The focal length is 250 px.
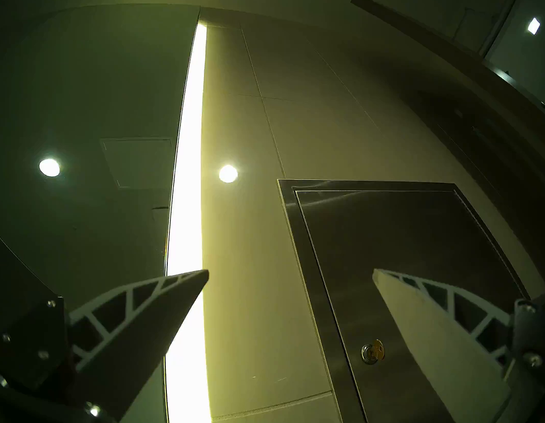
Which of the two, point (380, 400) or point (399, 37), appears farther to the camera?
point (399, 37)

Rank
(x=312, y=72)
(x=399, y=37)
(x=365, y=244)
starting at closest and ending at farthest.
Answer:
(x=365, y=244) → (x=312, y=72) → (x=399, y=37)

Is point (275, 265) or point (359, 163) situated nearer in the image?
point (275, 265)

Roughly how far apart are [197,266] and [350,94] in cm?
67.4

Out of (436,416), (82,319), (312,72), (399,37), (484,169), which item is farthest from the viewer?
(399,37)

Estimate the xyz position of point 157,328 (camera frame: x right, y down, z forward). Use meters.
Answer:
(-0.040, 0.040, 0.083)

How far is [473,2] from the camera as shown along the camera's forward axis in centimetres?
94.1

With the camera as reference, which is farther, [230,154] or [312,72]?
[312,72]

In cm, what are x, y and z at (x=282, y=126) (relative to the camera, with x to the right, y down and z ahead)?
(2.2, -18.3, 53.1)

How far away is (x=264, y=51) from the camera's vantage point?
80.2 cm

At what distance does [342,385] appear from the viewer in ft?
0.787

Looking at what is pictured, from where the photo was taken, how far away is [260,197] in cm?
39.0

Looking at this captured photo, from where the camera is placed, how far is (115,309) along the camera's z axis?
75 mm

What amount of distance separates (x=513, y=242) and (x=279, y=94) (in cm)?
65.6

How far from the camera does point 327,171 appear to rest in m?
0.463

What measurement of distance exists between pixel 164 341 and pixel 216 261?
0.744ft

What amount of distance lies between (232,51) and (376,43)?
0.924m

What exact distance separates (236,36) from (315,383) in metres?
1.032

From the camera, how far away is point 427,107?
2.672 feet

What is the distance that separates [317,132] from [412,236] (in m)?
0.296

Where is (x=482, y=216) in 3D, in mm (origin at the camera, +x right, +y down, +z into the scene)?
(466, 12, 483)

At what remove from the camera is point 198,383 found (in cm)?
22.6

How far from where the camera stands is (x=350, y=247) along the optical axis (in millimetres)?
356
